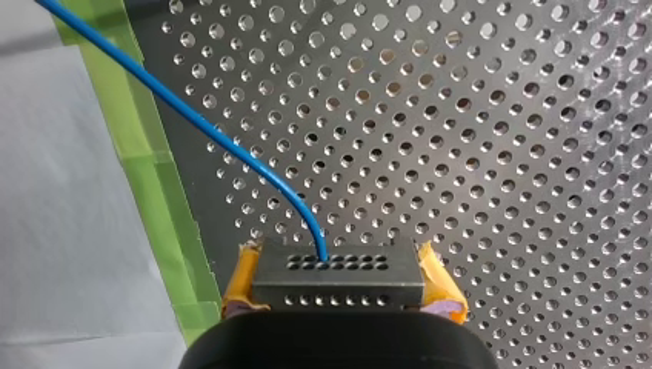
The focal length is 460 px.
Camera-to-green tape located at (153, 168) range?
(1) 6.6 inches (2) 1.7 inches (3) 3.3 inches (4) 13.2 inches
(4) 13.2 inches
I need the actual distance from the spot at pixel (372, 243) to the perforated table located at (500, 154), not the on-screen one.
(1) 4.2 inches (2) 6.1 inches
(1) 4.2 inches
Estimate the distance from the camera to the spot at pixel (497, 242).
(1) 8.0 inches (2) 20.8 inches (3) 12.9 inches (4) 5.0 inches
(3) 12.9 inches
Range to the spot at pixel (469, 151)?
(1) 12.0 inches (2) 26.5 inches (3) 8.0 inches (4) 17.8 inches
(1) 12.0 inches
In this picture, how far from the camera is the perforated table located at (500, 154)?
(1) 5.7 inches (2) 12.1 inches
(2) 12.1 inches
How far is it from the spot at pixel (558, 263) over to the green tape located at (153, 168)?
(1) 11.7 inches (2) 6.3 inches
(1) 11.7 inches
